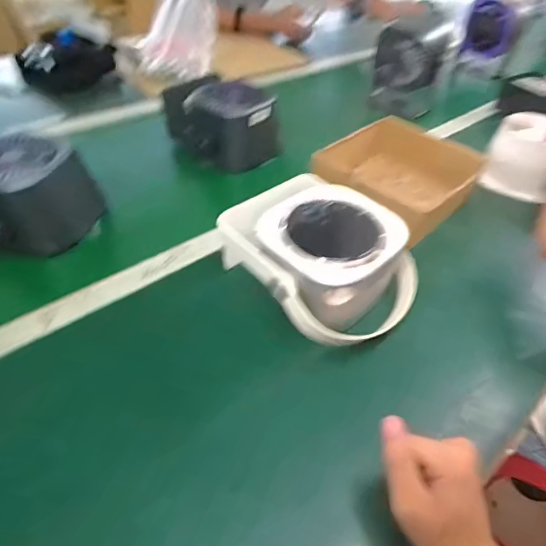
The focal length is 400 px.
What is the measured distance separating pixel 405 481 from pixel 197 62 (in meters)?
0.923

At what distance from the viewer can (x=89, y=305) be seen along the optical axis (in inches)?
19.19

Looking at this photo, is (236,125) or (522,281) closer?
(522,281)

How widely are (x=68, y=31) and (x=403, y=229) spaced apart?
0.924 m

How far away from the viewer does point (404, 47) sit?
0.773m

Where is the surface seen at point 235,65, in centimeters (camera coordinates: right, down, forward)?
(-8.6, -51.9, 99.6)

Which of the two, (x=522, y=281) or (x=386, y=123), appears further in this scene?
(x=386, y=123)

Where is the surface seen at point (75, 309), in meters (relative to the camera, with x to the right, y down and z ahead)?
(-0.216, 0.039, 0.482)

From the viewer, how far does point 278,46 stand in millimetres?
1138

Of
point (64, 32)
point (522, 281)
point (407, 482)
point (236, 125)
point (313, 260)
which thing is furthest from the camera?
point (64, 32)

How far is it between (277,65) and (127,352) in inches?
35.83

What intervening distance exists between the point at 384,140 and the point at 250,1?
37.11 inches

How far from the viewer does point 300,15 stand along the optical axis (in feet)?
3.606

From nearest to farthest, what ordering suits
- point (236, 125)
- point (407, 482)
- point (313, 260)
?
point (407, 482) → point (313, 260) → point (236, 125)

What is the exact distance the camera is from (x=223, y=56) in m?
1.015

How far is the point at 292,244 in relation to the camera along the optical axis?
41.9 centimetres

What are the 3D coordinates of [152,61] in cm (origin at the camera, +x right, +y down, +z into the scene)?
(-26.5, -48.3, 92.9)

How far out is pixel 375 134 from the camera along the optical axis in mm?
666

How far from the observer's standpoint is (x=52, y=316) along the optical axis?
476 mm

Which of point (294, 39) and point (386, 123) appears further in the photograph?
point (294, 39)

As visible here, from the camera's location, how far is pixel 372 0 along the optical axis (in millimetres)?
1058

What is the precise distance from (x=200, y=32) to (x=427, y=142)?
1.966ft

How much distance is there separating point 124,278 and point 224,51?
2.560ft
